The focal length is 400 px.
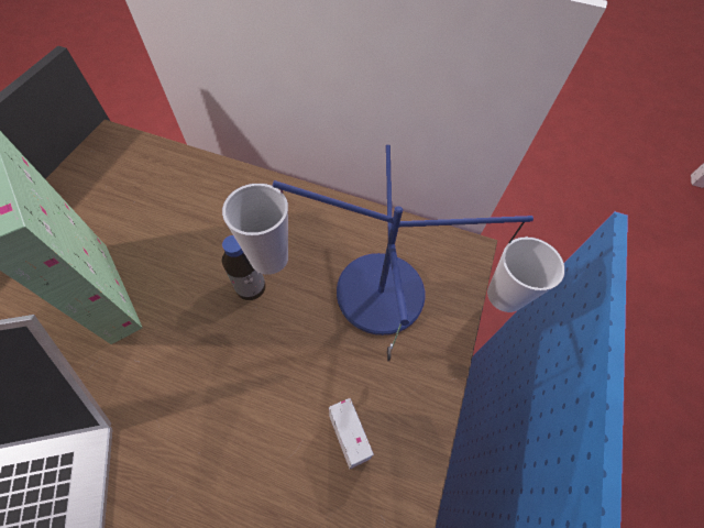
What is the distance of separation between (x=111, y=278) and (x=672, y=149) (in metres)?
2.336

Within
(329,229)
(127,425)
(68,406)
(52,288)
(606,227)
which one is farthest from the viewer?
(329,229)

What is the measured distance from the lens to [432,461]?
584 millimetres

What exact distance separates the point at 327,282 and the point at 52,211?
1.350ft

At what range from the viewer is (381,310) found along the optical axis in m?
0.683

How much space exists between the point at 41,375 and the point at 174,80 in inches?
32.03

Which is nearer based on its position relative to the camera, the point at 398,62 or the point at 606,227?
the point at 606,227

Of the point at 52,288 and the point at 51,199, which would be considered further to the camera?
the point at 51,199

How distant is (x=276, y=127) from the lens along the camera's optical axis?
104.6cm

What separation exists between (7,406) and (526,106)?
3.092 feet

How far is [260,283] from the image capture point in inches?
26.57

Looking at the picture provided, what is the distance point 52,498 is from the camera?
0.534m

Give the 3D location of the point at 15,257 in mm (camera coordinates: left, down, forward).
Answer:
(362, -7, 436)

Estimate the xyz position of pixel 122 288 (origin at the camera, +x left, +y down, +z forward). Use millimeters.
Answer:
(387, 42, 682)

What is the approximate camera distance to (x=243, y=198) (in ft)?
1.587

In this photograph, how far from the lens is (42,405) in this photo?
53.0cm

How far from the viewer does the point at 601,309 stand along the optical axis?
1.908ft

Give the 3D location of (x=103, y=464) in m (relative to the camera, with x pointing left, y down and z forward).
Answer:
(0.342, 0.276, 0.557)

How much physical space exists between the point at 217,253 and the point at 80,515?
0.422 m

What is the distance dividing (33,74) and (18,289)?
0.389 meters

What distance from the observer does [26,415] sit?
1.754 ft

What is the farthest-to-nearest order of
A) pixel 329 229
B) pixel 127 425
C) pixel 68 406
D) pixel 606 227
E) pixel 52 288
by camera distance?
pixel 329 229, pixel 606 227, pixel 127 425, pixel 68 406, pixel 52 288

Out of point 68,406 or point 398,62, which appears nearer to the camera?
point 68,406
